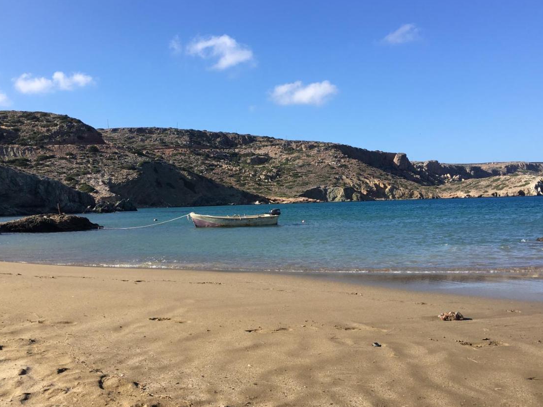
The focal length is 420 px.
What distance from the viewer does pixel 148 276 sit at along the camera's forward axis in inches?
415

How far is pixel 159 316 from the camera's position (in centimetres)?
605

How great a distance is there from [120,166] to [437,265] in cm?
7338

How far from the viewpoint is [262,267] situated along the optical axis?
40.2 ft

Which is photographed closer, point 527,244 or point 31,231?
point 527,244

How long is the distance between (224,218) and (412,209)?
111ft

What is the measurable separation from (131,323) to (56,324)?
977 millimetres

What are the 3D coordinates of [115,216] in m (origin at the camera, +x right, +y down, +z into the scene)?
(-18.95, 1.61, 50.97)

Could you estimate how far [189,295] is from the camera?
25.2ft

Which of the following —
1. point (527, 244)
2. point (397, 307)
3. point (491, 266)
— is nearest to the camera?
point (397, 307)

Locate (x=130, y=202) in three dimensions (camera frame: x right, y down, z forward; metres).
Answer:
(-23.20, -0.10, 69.02)

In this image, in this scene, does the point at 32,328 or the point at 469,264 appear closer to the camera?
the point at 32,328

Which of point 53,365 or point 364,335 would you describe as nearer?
point 53,365

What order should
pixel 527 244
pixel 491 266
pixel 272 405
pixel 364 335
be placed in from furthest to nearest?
pixel 527 244
pixel 491 266
pixel 364 335
pixel 272 405

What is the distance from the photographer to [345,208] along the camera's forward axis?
217 ft

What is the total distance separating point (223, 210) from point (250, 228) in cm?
3138

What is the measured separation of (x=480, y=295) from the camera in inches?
307

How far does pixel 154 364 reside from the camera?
4.01m

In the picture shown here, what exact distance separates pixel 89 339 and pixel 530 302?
269 inches

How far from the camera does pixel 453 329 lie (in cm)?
548

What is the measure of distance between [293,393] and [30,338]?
328 centimetres

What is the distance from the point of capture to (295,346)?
4.64 metres

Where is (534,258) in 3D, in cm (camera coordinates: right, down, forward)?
(776, 163, 1260)
